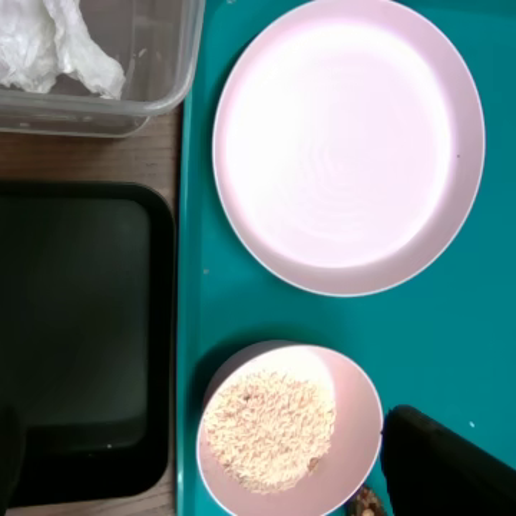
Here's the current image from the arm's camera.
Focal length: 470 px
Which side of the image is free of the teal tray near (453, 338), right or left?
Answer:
left
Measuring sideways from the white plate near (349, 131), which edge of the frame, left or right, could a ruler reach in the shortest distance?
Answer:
right
